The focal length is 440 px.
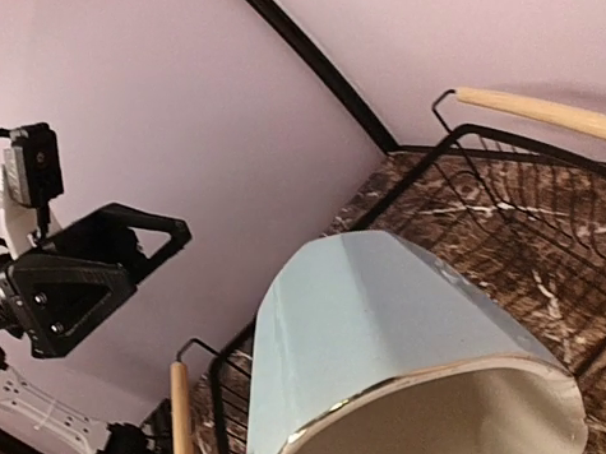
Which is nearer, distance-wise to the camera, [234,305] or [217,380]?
[217,380]

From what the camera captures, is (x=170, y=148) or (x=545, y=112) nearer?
(x=545, y=112)

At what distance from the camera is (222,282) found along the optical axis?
842 mm

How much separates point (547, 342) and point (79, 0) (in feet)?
2.809

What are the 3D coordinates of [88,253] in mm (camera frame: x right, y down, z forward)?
(-156, 18, 292)

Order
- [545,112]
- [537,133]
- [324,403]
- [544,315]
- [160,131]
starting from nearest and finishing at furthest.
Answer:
1. [324,403]
2. [545,112]
3. [544,315]
4. [537,133]
5. [160,131]

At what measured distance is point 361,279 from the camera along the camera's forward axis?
11.2 centimetres

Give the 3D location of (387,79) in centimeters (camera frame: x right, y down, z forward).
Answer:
(15.6, -26.7, 76.0)

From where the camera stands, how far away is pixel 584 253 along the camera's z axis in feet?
1.405

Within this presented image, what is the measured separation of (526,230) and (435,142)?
34.8 centimetres

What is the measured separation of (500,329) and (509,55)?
531 mm

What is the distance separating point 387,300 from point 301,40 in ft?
2.657

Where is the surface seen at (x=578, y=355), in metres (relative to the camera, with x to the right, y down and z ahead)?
(0.274, 0.119, 0.361)

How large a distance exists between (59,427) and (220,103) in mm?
615

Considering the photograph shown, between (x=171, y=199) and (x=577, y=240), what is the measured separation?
0.651 m

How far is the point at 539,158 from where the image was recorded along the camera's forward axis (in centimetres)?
57.3

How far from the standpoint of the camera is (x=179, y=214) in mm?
783

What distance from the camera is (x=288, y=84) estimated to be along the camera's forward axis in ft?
2.727

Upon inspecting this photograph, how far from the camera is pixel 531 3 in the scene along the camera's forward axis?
0.406 meters

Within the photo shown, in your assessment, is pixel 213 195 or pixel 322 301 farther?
pixel 213 195

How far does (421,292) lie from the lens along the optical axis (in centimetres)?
10.0

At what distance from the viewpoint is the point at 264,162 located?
837 millimetres

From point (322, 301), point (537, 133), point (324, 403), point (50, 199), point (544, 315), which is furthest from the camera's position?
point (537, 133)
